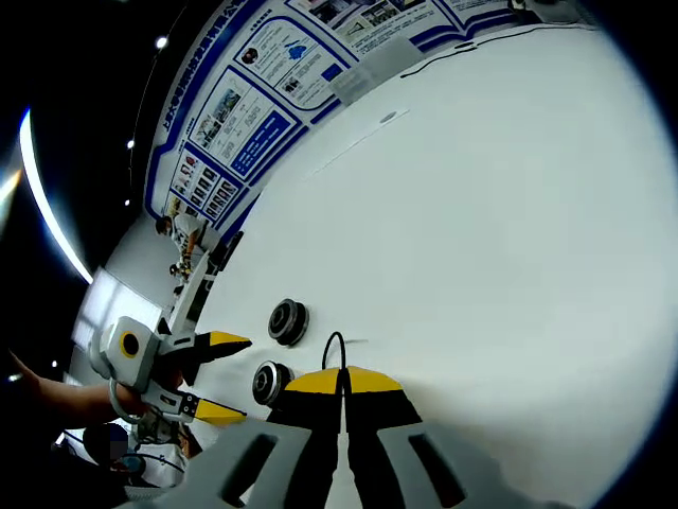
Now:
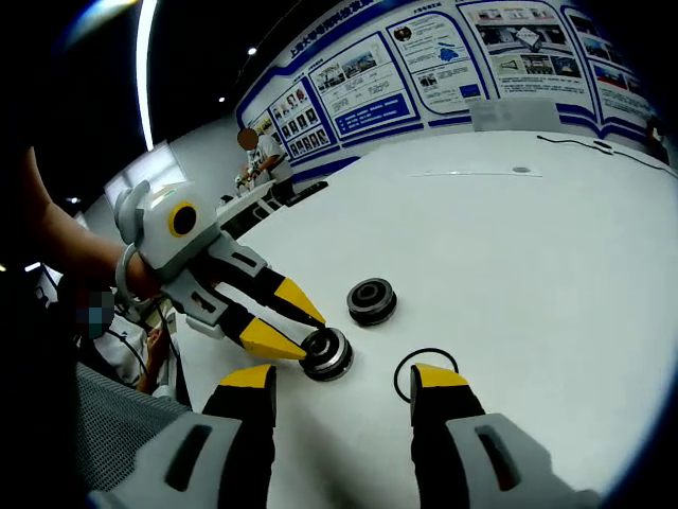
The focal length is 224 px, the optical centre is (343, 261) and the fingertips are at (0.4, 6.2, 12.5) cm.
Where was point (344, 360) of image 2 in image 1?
[282, 382]
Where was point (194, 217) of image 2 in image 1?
[135, 339]
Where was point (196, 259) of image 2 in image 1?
[154, 364]
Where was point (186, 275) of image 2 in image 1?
[152, 383]
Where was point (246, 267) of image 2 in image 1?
[186, 344]
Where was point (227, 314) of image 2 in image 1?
[183, 403]
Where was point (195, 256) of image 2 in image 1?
[153, 363]
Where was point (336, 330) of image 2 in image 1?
[267, 361]
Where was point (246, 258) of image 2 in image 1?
[182, 339]
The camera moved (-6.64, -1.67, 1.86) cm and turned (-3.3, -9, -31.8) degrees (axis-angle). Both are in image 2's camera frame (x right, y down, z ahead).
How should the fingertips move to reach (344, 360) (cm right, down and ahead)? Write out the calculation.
Match in image 1: (282, 382)
Lens distortion: too large to triangulate
Estimated depth ≈ 15.3 cm
Right of the camera ≈ 0.1 cm
Down from the camera ≈ 7.2 cm
Offset = (right, down, depth) - fingertips = (0.1, 7.2, 15.3) - (0.4, 6.2, 12.5) = (-0.3, 1.0, 2.8) cm
Between the fingers? no
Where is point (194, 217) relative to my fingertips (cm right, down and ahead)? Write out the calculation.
Match in image 1: (135, 339)
Lens distortion: too large to triangulate
Estimated depth ≈ 14.2 cm
Right of the camera ≈ -11.4 cm
Down from the camera ≈ -3.4 cm
Offset = (right, down, depth) - fingertips = (-11.4, -3.4, 14.2) - (0.4, 6.2, 12.5) = (-11.8, -9.6, 1.7) cm
Between the fingers? no
